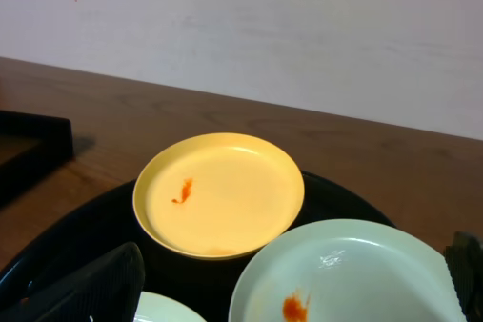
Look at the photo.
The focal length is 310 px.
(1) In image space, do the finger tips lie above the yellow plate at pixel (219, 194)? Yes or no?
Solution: no
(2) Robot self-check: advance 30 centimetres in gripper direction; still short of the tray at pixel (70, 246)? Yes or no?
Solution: no
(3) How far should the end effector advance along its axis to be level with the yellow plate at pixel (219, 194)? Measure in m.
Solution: 0.226
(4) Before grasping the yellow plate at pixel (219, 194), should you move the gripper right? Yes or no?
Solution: no
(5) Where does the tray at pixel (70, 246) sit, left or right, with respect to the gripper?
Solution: left
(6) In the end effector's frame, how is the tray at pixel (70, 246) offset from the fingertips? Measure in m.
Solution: left 0.207; down 0.134; forward 0.154
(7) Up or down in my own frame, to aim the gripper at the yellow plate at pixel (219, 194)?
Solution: down
